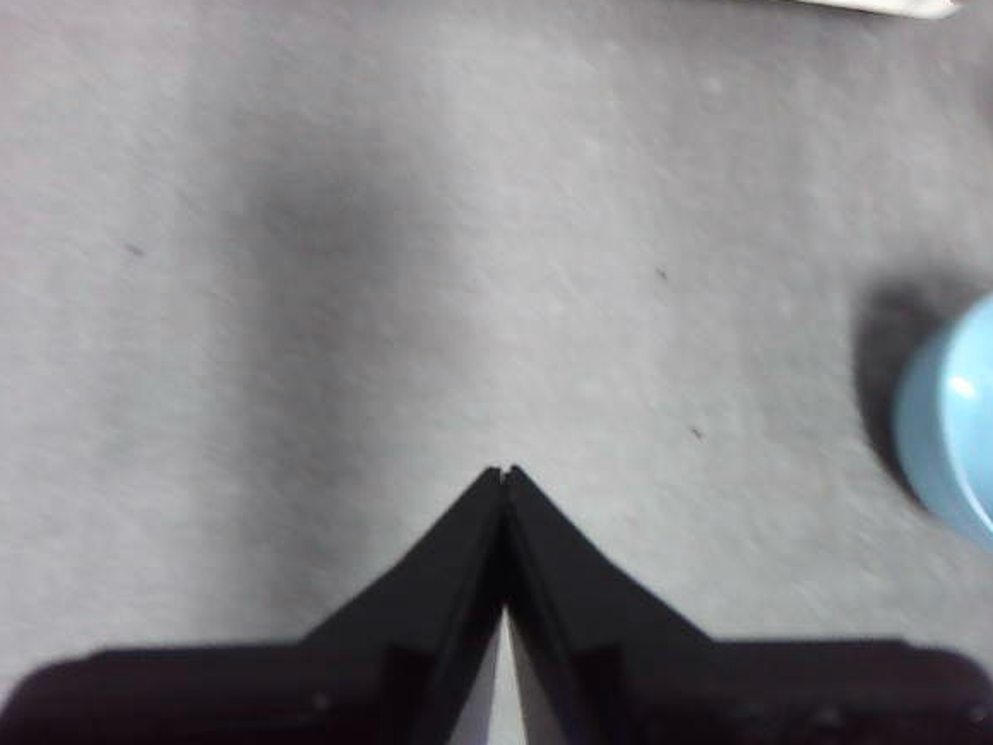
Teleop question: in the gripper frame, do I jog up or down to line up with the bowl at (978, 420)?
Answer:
Move the gripper down.
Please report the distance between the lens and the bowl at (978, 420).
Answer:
Around 14.7 inches.
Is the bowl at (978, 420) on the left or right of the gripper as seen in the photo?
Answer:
The bowl at (978, 420)? right.
